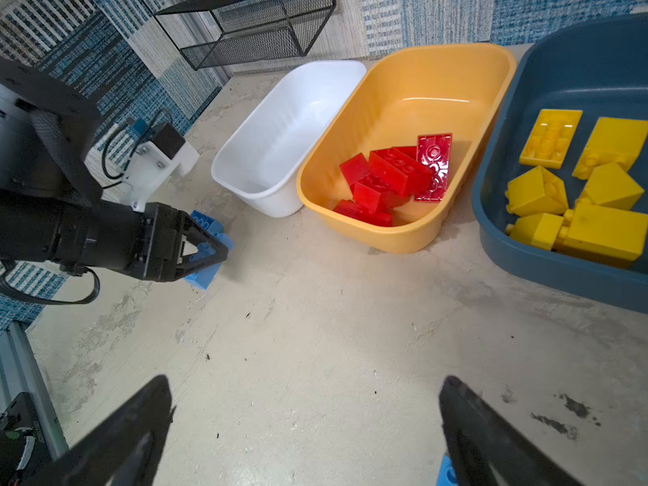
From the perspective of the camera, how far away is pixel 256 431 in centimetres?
26.0

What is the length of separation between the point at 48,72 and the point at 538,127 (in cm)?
77.9

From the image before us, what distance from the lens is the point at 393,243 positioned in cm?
26.7

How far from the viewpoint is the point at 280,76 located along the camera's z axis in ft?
1.984

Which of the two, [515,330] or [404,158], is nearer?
[515,330]

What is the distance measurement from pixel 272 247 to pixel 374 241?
0.482 ft

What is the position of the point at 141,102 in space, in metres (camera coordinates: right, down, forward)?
(-0.432, -0.311, 0.613)

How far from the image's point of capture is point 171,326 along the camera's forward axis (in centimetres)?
36.2

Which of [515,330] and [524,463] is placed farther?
[515,330]

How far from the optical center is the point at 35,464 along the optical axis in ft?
1.048

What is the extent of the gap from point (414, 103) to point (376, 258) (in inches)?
8.84

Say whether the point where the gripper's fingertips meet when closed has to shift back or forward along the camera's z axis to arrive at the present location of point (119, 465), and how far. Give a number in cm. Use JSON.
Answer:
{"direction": "back", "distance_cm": 2.8}

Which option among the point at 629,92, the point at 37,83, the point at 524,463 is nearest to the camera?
the point at 524,463

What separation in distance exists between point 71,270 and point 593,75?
0.516m

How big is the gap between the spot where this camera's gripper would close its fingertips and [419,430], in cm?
17.4

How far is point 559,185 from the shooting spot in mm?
257

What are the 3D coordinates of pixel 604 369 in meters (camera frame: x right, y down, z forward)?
(0.192, 0.081, 0.204)

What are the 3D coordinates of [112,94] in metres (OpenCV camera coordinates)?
(-0.464, -0.305, 0.562)

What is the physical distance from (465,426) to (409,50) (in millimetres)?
389

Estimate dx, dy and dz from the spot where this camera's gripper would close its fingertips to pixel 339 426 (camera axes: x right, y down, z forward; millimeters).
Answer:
(20, 99, 145)

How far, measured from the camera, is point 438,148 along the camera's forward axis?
0.914 feet

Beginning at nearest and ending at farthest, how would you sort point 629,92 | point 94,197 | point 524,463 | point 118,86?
1. point 524,463
2. point 94,197
3. point 629,92
4. point 118,86

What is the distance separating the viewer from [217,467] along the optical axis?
0.256m

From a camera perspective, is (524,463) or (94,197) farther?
(94,197)

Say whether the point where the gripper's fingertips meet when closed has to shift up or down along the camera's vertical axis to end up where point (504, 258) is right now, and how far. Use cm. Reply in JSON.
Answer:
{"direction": "up", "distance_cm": 3.8}

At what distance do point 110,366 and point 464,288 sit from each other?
458mm

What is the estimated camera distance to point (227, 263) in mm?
381
